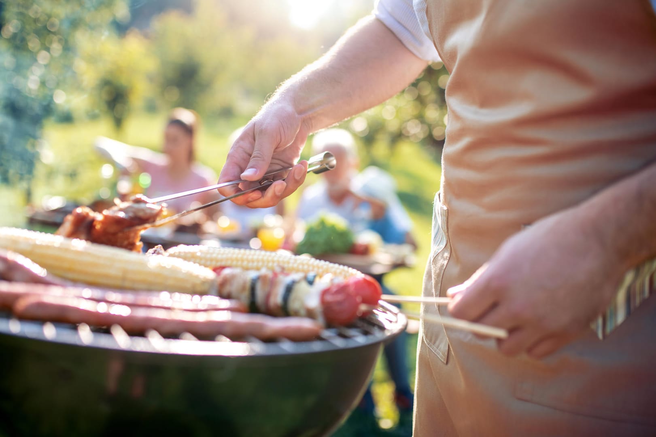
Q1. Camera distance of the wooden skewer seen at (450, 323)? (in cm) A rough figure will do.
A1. The depth is 56 centimeters.

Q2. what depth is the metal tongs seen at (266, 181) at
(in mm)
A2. It's roughly 820 millimeters from the lens.

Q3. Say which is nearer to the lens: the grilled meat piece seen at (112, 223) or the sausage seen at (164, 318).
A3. The sausage is in front.

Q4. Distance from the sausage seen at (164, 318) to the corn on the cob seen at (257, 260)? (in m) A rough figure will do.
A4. Around 0.17 meters.

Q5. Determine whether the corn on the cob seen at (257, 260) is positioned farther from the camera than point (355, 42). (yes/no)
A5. no

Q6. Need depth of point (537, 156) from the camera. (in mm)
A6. 667 millimeters.

